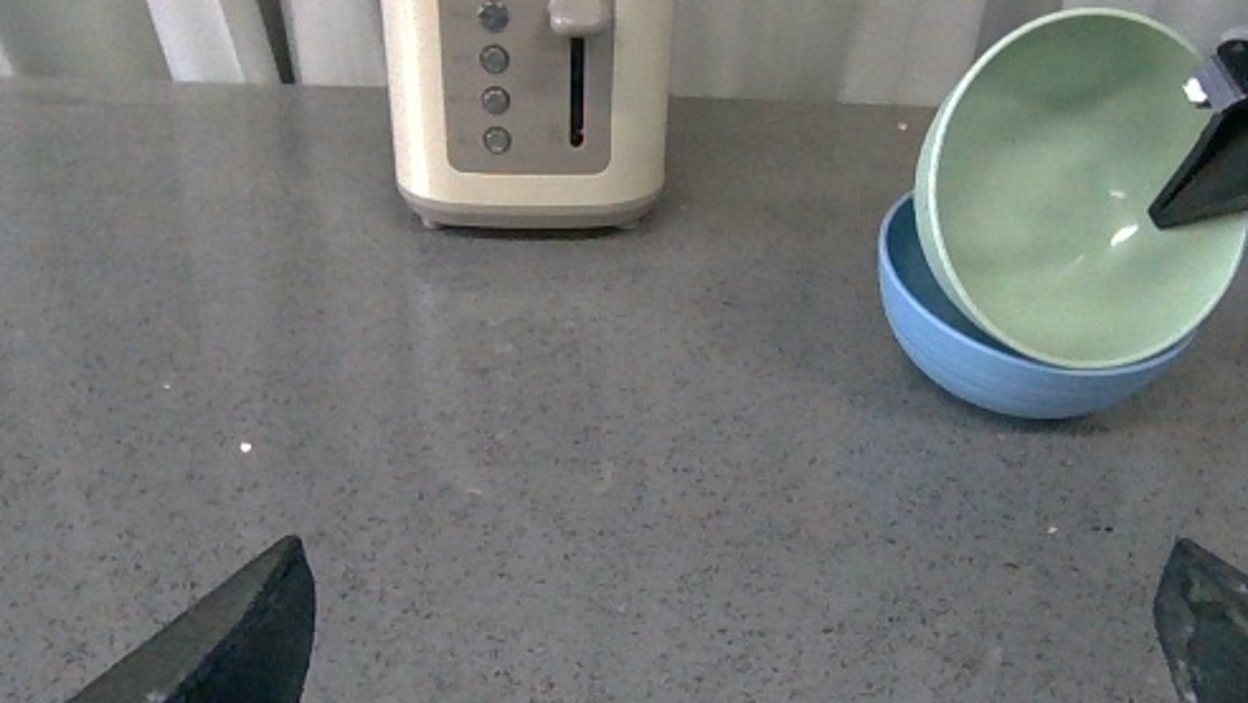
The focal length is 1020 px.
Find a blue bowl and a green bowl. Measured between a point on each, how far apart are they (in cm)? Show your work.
Blue bowl: at (955, 354), depth ≈ 41.5 cm
Green bowl: at (1056, 143), depth ≈ 44.3 cm
Gap across the image ≈ 10.7 cm
Depth gap = 44.3 - 41.5 = 2.8 cm
Total distance = sqrt(gap across the image^2 + depth gap^2) = sqrt(10.7^2 + 2.8^2) = 11.1 cm
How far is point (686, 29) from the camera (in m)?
0.750
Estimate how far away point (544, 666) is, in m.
0.317
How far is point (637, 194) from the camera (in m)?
0.552
